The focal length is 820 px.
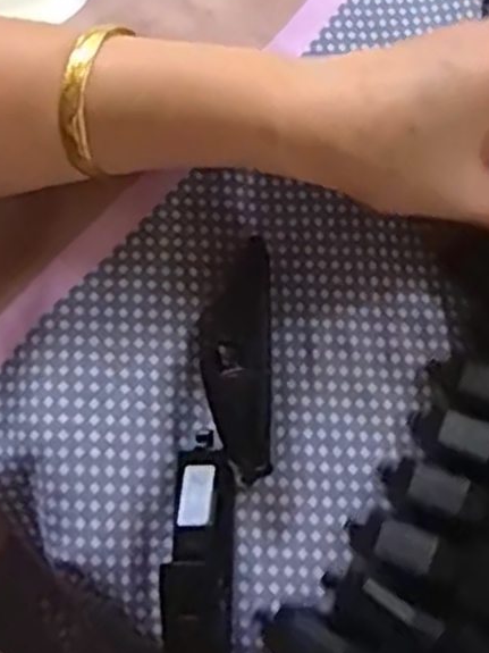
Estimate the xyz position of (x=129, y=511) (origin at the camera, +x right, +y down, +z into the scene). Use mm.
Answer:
(-36, 59, 296)

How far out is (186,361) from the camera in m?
0.304

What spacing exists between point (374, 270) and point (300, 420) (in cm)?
6.0

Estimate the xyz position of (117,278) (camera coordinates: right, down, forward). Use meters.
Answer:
(-0.045, -0.018, 0.308)

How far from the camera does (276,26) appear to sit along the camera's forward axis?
0.327 meters

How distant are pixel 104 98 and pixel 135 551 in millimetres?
148

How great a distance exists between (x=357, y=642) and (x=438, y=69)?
17.8 centimetres

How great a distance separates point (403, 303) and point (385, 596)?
9.6 cm

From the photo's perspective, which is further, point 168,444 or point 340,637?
point 168,444

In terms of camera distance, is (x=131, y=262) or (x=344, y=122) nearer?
(x=344, y=122)

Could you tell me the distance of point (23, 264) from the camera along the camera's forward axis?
31.3cm

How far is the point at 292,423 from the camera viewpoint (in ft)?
0.988

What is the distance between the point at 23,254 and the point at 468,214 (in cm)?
16.1

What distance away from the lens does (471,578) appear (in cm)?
26.6

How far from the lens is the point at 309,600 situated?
290 mm

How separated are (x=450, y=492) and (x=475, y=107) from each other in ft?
0.411

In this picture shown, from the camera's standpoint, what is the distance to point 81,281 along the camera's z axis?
1.011 feet

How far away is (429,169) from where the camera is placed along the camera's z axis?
260 millimetres

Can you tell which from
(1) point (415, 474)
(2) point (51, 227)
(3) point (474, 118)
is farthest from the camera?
(2) point (51, 227)

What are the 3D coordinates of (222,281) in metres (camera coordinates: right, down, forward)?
(-0.007, -0.017, 0.307)

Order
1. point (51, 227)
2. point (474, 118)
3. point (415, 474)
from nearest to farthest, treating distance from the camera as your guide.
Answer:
point (474, 118) < point (415, 474) < point (51, 227)

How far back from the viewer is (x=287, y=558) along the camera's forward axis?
293mm
